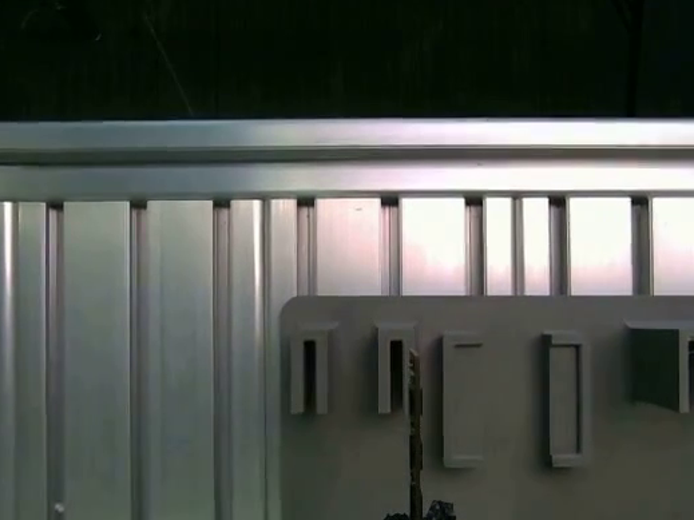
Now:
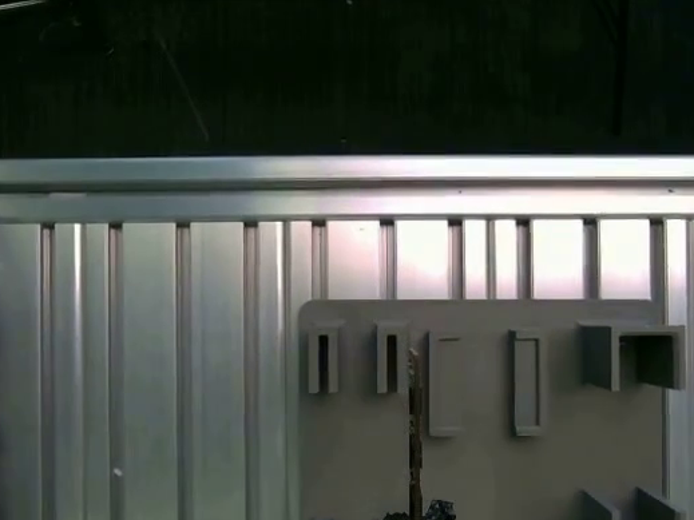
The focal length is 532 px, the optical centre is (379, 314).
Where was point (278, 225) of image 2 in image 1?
[256, 204]
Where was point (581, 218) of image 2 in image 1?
[628, 196]
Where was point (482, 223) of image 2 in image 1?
[506, 202]
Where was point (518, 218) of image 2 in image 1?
[551, 196]
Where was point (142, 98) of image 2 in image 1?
[130, 87]
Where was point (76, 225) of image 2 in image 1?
[7, 204]
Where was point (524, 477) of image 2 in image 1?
[560, 517]
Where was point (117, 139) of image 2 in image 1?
hidden
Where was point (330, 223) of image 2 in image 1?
[320, 202]
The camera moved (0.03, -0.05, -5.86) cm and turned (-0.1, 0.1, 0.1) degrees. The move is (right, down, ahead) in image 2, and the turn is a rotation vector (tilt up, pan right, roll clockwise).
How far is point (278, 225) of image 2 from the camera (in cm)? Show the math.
In image 1: (256, 204)
Lens distortion: small
With the camera's turn undone = (256, 204) rotated by (0.1, -0.1, -0.1) degrees = (255, 203)
Shift in x = 255 - 278 = -23 px
Pixels from centre = 255 - 379 = -124 px
Depth = (focal length * move right - pixels from centre * move ahead) / shift = (532 * 0.03 - (-124) * (-5.86)) / (-23) = (15.96 - 726.64) / (-23) = -710.68 / (-23) = 30.9 cm
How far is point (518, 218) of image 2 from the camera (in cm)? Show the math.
In image 1: (551, 196)
Lens distortion: small
With the camera's turn undone = (551, 196) rotated by (0.1, -0.1, -0.1) degrees = (550, 195)
Shift in x = 550 - 518 = 32 px
Pixels from centre = 550 - 379 = 171 px
Depth = (focal length * move right - pixels from centre * move ahead) / shift = (532 * 0.03 - 171 * (-5.86)) / 32 = (15.96 - (-1002.06)) / 32 = 1018.02 / 32 = 31.8 cm
